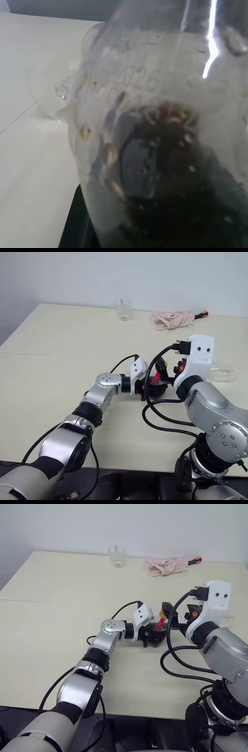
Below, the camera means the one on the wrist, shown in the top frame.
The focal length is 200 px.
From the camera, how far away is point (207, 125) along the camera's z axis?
164 mm

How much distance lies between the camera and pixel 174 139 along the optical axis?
0.124 m

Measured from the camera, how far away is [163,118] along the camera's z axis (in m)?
0.156

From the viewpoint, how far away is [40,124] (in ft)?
0.716

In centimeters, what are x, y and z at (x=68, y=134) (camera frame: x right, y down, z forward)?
(-5.5, 1.1, 20.4)

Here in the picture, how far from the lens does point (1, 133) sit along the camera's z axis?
210 millimetres

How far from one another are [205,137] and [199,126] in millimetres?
11

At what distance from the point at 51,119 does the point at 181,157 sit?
0.533 ft

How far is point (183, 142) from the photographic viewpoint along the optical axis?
0.124 metres

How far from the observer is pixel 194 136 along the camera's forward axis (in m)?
0.151

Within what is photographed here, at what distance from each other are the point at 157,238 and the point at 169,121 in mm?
98

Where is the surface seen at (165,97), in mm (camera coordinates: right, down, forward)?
(39, -25, 190)

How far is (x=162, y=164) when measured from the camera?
9.4 cm

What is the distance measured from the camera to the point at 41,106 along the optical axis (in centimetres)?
23.9

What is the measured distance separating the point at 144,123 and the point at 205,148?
0.048m

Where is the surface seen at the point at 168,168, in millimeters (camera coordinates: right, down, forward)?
(20, 20, 92)

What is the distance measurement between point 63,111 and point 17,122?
0.160 ft
